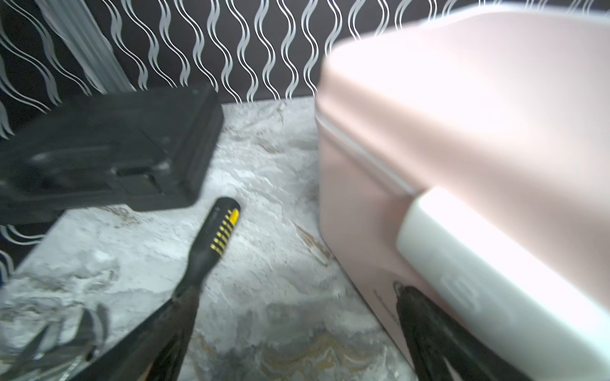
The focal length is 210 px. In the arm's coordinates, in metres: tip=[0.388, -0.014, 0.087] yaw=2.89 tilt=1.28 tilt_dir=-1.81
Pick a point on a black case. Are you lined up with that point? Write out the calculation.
Black case: at (125, 147)
Going straight down, the gripper lands at: (305, 345)
Error right in the picture ≈ -0.183 m
Error up in the picture ≈ 0.149 m
Picture right, in the arm's axes = (cos(yaw), sin(yaw)) = (cos(2.89), sin(2.89)) = (-0.969, 0.249)
Picture up, in the arm's axes = (-sin(yaw), cos(yaw)) = (-0.249, -0.969)
Move = error right * picture right + error up * picture up = -0.183 * (-0.969, 0.249) + 0.149 * (-0.249, -0.969) = (0.140, -0.190) m
Target = tip + move = (0.388, -0.014) + (0.140, -0.190) = (0.528, -0.204) m
Distance to move = sqrt(0.140^2 + (-0.190)^2) = 0.236 m
Lined up (within 0.02 m)? 0.236 >= 0.02, so no
